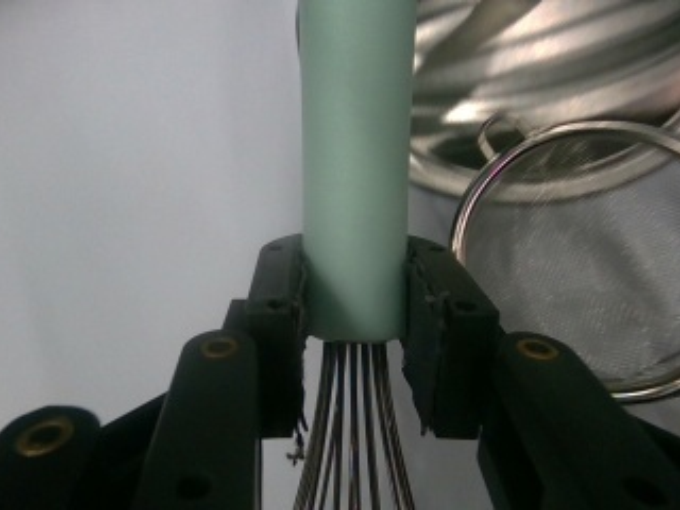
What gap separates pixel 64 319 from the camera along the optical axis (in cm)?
16.0

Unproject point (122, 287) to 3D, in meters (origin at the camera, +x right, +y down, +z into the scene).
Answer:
(-0.078, 0.012, 0.160)

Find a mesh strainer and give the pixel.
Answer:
(600,256)

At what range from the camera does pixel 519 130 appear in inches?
5.92

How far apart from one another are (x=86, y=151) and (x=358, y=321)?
14.0cm

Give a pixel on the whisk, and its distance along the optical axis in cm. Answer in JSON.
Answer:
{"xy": [355, 160], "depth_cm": 9.3}

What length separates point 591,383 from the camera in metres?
0.066

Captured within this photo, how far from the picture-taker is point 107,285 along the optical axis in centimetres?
16.1

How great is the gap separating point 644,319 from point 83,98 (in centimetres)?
21.1

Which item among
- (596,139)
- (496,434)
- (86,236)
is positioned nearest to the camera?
(496,434)

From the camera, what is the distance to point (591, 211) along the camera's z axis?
0.481 ft

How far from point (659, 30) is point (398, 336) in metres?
0.133

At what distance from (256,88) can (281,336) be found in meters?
0.122

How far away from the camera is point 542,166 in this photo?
147 mm

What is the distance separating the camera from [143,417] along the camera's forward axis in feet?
0.218

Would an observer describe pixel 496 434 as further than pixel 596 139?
No

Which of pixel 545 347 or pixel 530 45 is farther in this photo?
pixel 530 45

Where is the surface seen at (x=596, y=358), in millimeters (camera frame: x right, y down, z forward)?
(73, 30, 138)

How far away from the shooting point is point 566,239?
14.6 cm
